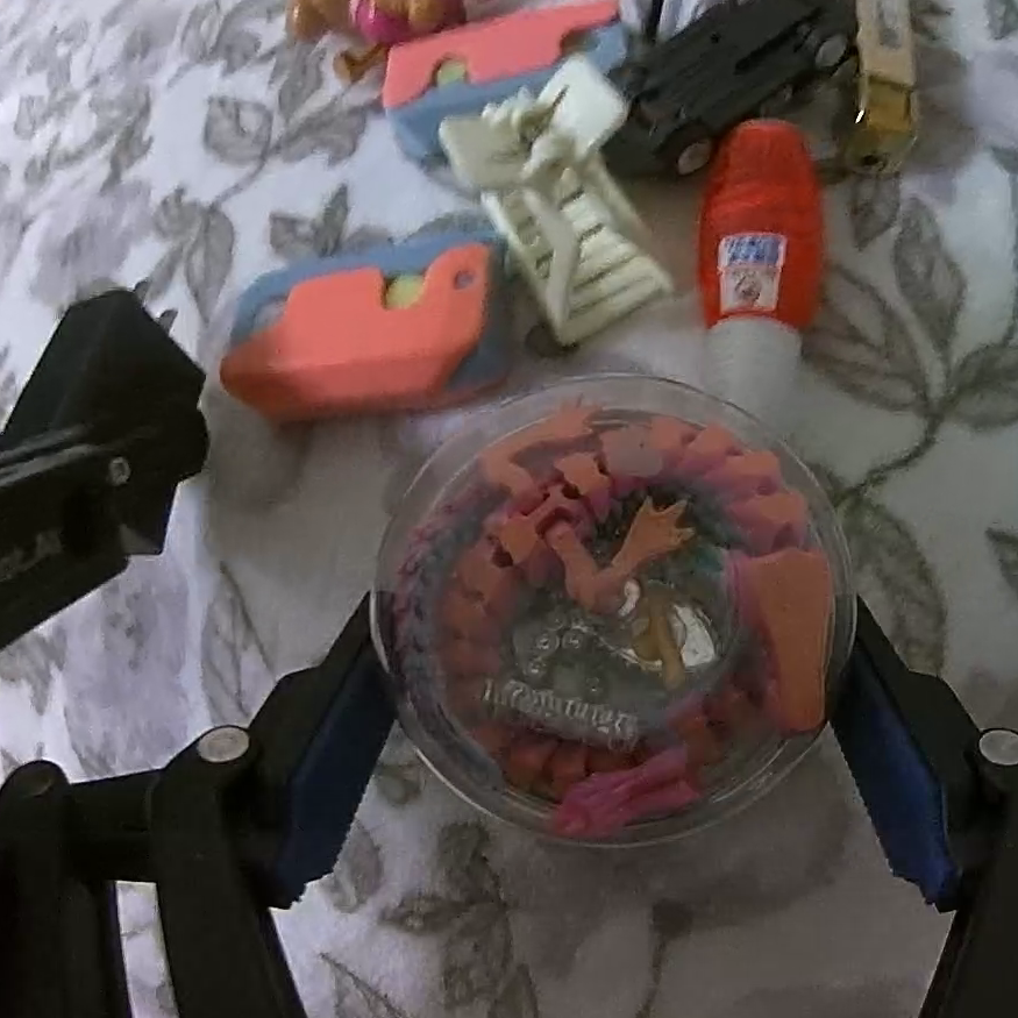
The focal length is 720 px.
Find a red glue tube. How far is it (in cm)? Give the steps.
Location: (763, 214)
Opposite edges: (699, 274), (821, 274)
Apparent size = 821 - 699 = 122 px
True size ~ 2.6 cm
Distance = focal length * true size / apparent size = 720 * 2.6 / 122 = 15.3 cm
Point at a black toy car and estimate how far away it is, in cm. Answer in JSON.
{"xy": [782, 36], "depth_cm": 15.3}
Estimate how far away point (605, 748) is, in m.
0.09
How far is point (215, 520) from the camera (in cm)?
16.4
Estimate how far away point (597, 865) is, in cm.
12.1
